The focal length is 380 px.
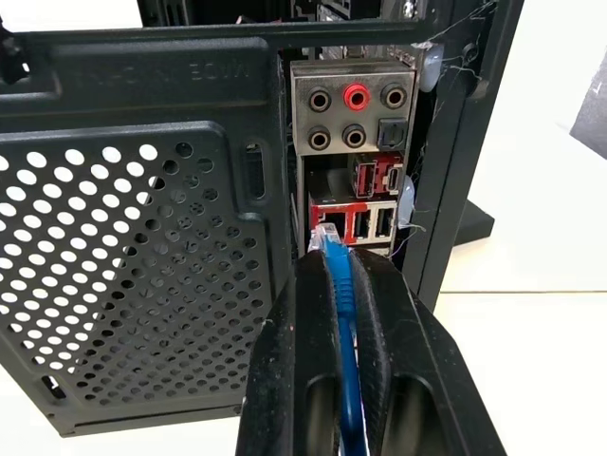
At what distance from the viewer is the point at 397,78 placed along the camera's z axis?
11.7 centimetres

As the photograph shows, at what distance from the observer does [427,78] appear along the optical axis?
11.8 centimetres

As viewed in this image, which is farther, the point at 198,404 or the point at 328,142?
the point at 198,404

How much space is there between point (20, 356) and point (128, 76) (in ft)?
0.452

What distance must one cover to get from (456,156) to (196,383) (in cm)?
16.4

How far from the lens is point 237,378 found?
195mm

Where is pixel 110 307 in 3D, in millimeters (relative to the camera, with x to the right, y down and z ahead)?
(-79, 33, 156)

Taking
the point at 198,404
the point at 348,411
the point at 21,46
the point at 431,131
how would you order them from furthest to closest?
1. the point at 198,404
2. the point at 431,131
3. the point at 21,46
4. the point at 348,411

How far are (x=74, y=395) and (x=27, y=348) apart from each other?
0.040 meters

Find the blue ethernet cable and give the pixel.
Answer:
[341, 295]

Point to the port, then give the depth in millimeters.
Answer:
[324, 208], 141 millimeters

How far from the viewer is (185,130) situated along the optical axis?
11.4 centimetres

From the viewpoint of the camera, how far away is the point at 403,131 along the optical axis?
0.414 ft

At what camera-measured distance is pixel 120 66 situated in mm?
102

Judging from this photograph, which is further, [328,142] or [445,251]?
[445,251]

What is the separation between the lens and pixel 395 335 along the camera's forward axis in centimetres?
6.2

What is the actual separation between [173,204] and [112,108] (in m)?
0.036

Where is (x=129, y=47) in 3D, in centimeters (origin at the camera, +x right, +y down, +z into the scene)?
(-4.5, -4.8, 9.9)

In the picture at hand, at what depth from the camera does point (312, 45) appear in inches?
4.25
